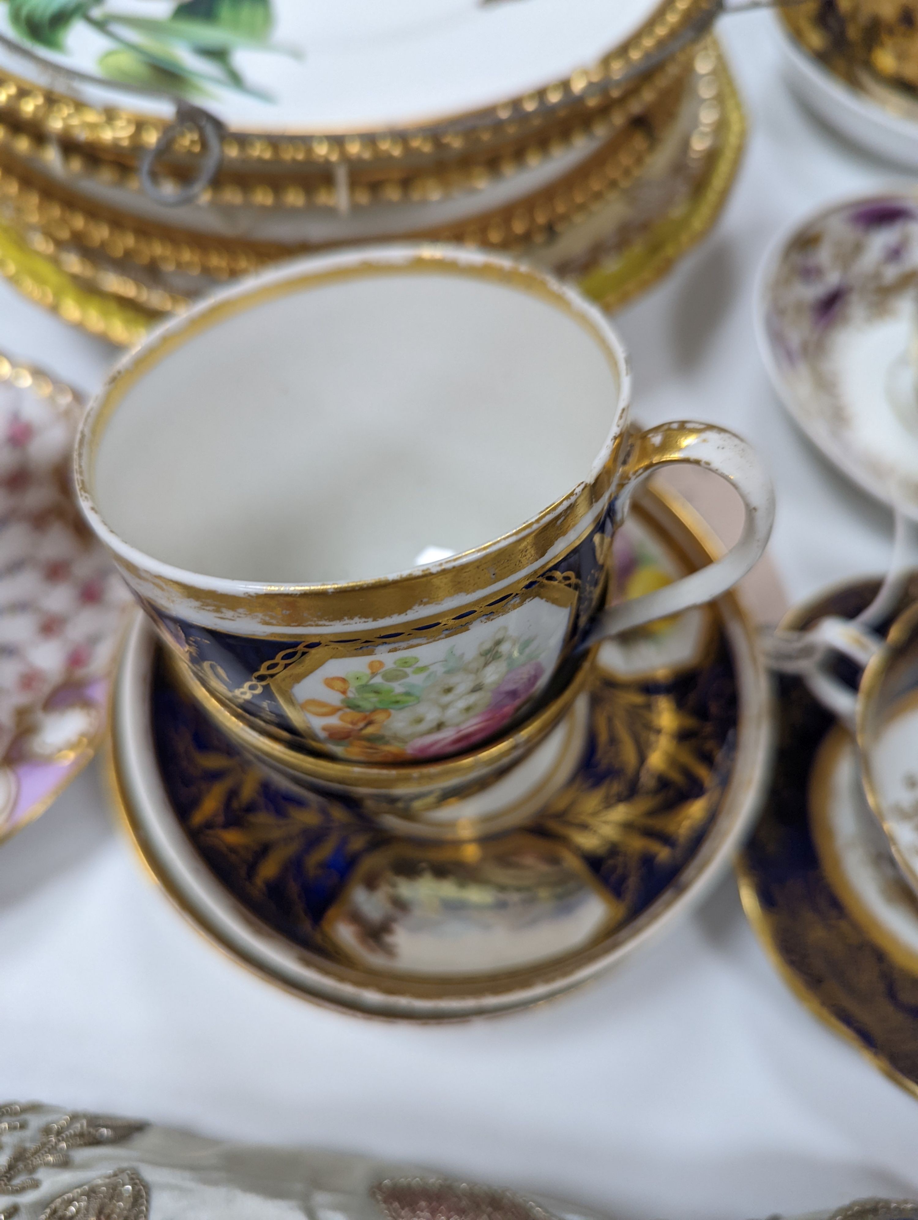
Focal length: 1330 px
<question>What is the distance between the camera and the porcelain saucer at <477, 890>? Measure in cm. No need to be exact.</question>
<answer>Roughly 23 cm.</answer>
